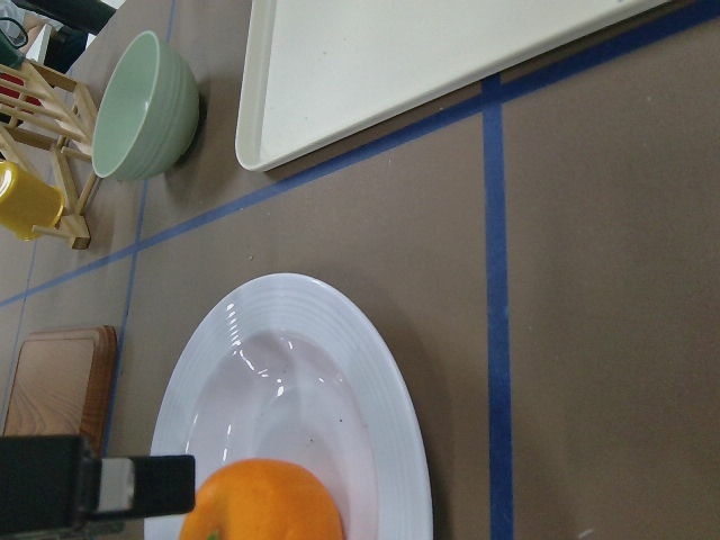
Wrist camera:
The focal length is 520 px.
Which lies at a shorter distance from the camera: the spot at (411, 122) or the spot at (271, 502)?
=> The spot at (271, 502)
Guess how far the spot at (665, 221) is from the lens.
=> 7.1 inches
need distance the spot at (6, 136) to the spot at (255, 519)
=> 29.7 inches
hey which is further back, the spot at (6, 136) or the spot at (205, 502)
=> The spot at (6, 136)
